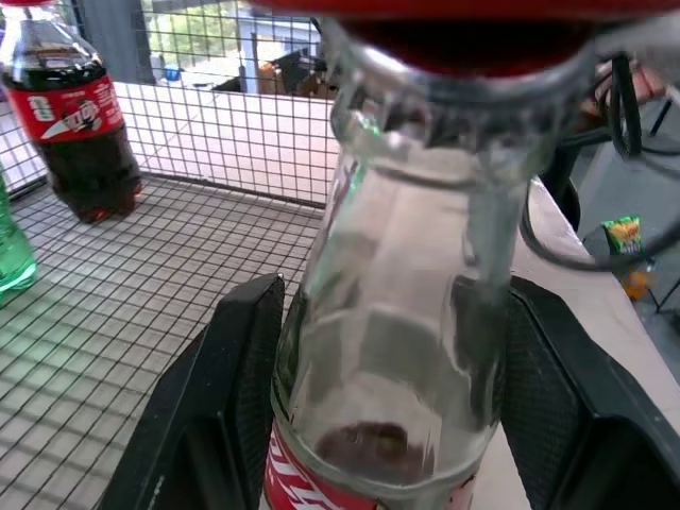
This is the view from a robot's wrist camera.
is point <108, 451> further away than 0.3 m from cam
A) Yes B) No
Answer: B) No
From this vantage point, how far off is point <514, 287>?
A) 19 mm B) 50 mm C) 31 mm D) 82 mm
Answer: D) 82 mm
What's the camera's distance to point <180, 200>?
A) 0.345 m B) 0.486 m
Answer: A) 0.345 m
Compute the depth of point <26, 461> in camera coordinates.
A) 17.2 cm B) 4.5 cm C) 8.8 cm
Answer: A) 17.2 cm
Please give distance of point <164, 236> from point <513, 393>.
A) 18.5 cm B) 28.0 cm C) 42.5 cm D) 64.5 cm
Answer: B) 28.0 cm
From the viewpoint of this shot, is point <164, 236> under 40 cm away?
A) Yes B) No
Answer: A) Yes
